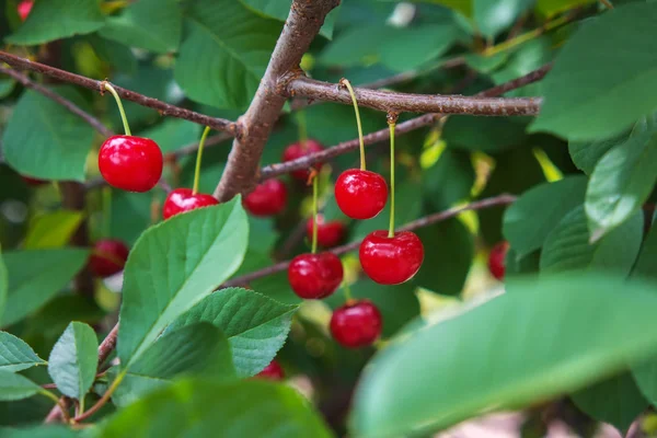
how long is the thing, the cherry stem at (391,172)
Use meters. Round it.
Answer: I'd put the cherry stem at (391,172) at 0.04 m.
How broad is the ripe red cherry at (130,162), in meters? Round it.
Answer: Approximately 0.02 m.
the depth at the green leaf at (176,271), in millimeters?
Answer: It's roughly 264 mm from the lens.
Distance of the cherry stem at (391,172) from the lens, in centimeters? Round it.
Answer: Maybe 33 cm.
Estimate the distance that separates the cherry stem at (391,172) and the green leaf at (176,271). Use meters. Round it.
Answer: I'd say 0.09 m.
